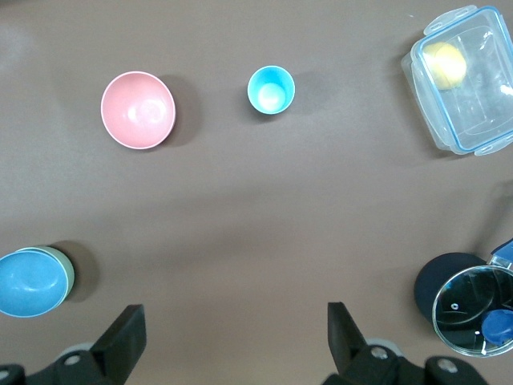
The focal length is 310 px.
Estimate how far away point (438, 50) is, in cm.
51.6
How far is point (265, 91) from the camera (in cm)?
56.2
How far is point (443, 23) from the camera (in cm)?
51.2
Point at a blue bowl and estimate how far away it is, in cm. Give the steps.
Location: (33, 277)
Opposite edges: (34, 249), (34, 316)
Span in the image = 316 - 249 = 67 px
Actual span ≈ 13.1 cm
Depth = focal length × actual span / span in the image = 310 × 13.1 / 67 = 60.6 cm
